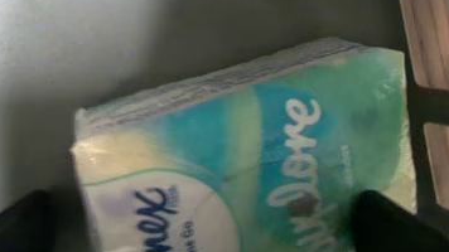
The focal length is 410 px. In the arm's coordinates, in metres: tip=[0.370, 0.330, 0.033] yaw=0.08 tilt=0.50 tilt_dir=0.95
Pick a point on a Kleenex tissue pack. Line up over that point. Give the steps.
Kleenex tissue pack: at (249, 171)
Where the gripper would land: (196, 214)
Offset right in the picture ≈ 0.006 m
Offset up in the picture ≈ 0.015 m
Picture right, in the arm's axes = (cos(yaw), sin(yaw)) = (cos(0.08), sin(0.08)) = (0.997, 0.080)
Picture up, in the arm's axes = (-sin(yaw), cos(yaw)) = (-0.080, 0.997)
Move = offset right × picture right + offset up × picture up = 0.006 × (0.997, 0.080) + 0.015 × (-0.080, 0.997) = (0.005, 0.015) m
Goal = tip + move = (0.370, 0.330) + (0.005, 0.015) = (0.375, 0.345) m
Distance to move = √(0.005² + 0.015²) = 0.016 m
Lined up before the move (within 0.02 m)? 0.016 < 0.02, so yes
